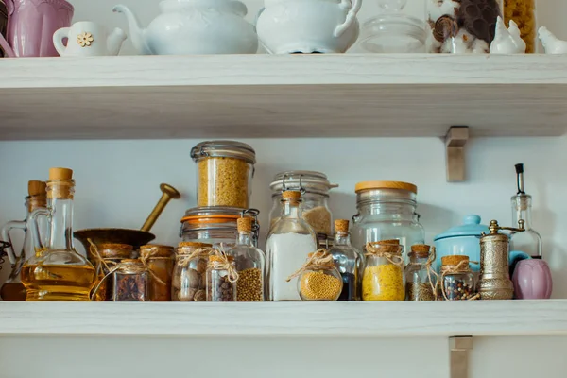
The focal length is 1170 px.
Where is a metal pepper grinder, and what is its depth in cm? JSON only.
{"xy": [496, 263], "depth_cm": 176.9}
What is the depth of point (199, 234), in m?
1.861
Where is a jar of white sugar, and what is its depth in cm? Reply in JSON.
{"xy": [287, 248], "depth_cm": 177.1}
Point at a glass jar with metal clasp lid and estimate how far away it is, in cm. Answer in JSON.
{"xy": [216, 225], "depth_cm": 184.8}
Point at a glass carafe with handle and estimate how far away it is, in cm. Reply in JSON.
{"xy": [60, 249], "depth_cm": 179.7}
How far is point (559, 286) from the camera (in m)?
1.962
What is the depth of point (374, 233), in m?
1.887
